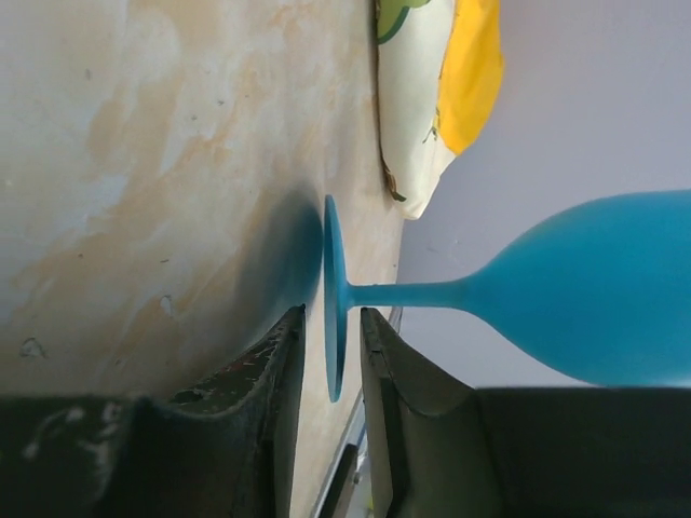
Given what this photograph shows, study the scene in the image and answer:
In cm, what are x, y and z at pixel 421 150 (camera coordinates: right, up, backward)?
(4.7, 6.9, -26.0)

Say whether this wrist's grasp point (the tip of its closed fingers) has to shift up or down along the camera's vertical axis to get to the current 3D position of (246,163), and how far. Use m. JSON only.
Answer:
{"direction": "up", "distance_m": 0.046}

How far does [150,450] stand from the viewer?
0.04 meters

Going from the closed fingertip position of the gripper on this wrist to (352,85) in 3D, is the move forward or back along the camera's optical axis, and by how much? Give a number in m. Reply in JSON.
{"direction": "forward", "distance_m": 0.031}

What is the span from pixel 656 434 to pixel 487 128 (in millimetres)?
411

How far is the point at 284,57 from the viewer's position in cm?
11.7

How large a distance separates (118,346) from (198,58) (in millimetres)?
58

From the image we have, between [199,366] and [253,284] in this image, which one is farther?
[253,284]

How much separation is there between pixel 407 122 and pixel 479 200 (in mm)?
241

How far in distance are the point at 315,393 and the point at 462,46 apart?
0.25 meters

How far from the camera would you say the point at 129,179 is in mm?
73

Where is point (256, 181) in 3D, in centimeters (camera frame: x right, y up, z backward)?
(-2.5, 2.3, -11.8)

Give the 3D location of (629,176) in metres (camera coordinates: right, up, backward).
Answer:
(0.261, 0.079, -0.384)

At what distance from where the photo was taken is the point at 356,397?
37.1 cm

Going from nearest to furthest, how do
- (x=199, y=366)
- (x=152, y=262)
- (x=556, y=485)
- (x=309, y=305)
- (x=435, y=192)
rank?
(x=556, y=485) < (x=152, y=262) < (x=199, y=366) < (x=309, y=305) < (x=435, y=192)

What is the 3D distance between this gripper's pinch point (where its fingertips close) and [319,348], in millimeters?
72

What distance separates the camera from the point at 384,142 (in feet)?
0.80

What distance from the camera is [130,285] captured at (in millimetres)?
79

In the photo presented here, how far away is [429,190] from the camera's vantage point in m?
0.31

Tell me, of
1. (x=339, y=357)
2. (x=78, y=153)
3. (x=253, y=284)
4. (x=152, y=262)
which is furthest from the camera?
(x=339, y=357)

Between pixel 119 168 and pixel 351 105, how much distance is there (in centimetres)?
13.1

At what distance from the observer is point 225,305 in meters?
0.12

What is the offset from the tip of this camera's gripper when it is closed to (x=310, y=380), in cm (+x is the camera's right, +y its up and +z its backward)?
(-1.4, -3.9, -6.4)

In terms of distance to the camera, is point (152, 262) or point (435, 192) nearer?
point (152, 262)

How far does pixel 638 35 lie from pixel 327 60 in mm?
320

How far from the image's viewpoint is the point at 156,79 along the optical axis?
74mm
